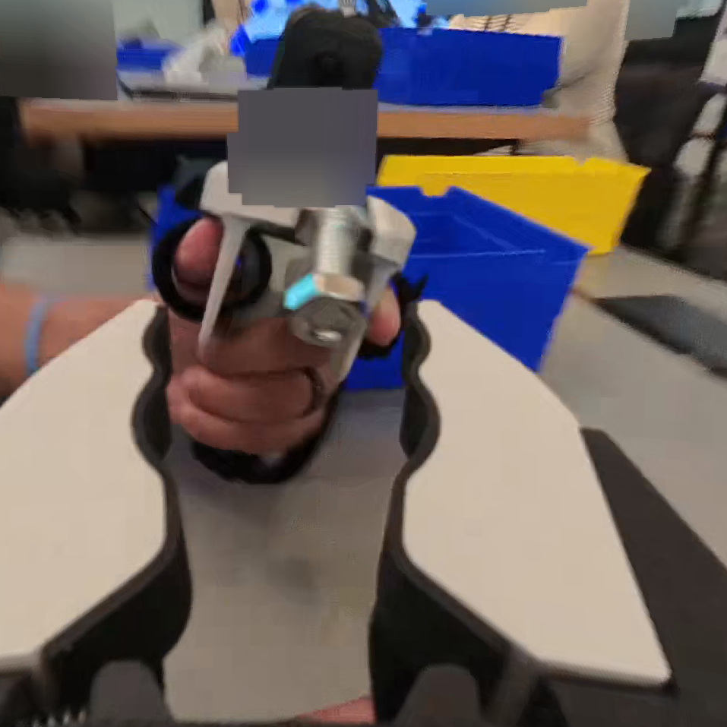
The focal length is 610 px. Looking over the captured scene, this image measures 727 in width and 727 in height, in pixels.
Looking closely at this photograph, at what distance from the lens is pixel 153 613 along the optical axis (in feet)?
0.23

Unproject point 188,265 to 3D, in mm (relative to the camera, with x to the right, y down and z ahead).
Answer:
(-60, -33, 200)

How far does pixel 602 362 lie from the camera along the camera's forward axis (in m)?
0.51

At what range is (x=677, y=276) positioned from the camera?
2.409ft

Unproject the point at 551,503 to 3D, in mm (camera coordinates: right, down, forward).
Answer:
(23, 18, 83)

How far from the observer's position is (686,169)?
162.7 cm

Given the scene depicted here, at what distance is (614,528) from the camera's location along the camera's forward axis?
8.0 centimetres

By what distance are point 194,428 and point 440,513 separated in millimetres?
188

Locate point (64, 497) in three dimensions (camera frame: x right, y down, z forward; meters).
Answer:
(-0.039, 0.017, 0.075)

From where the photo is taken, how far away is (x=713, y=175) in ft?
3.85

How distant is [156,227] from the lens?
0.53 meters

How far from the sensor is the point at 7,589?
0.209ft

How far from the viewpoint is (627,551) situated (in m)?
0.08
